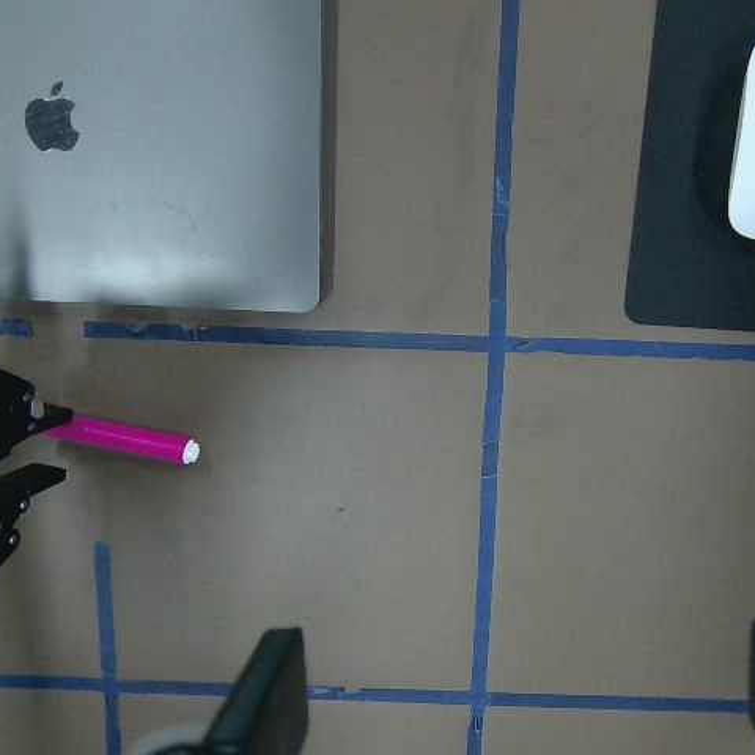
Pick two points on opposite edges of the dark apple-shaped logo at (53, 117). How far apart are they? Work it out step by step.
Real span: about 2.6 cm
Edge pixels: (26, 122), (71, 115)
Span in pixels = sqrt((71 - 26)^2 + (122 - 115)^2) = 46 px
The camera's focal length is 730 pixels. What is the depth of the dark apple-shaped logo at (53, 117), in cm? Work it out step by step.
Depth = focal length * real span / span in pixels = 730 * 2.6 / 46 = 41.3 cm
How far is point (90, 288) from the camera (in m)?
0.431
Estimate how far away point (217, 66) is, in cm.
40.9
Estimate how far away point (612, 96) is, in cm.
41.7
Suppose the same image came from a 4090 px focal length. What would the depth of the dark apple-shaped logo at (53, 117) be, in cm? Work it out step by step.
Depth = focal length * real span / span in pixels = 4090 * 2.6 / 46 = 231.2 cm
